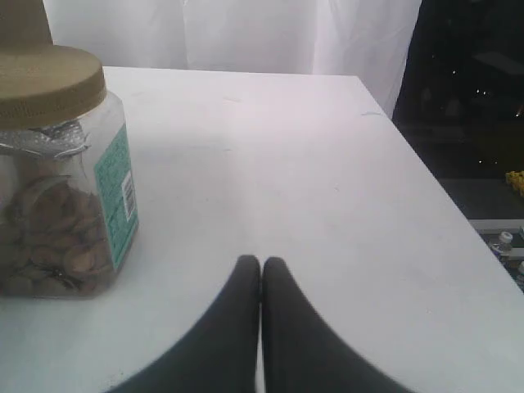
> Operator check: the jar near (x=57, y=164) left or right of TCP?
Left!
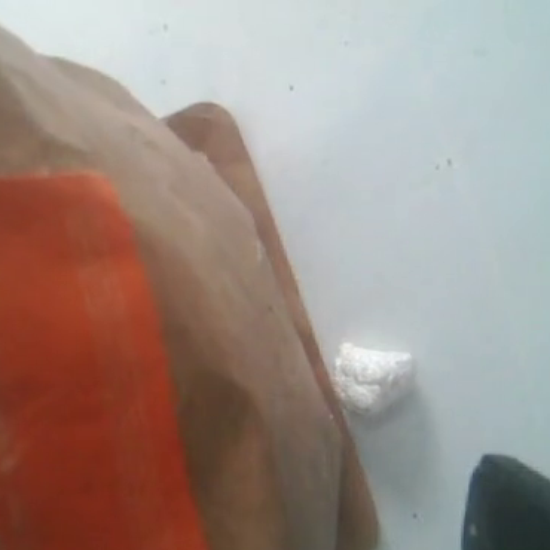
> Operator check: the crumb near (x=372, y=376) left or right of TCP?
Right!
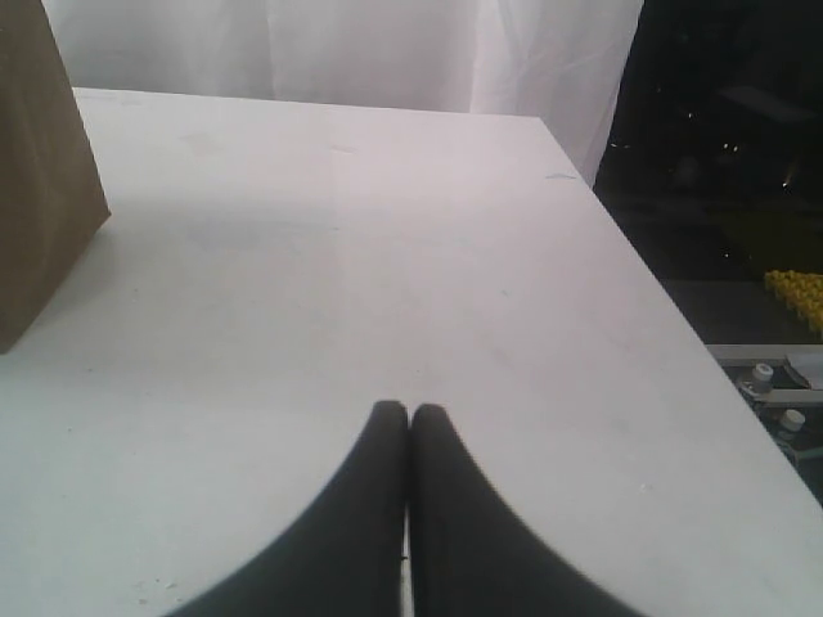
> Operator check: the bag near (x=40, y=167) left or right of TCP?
Left!
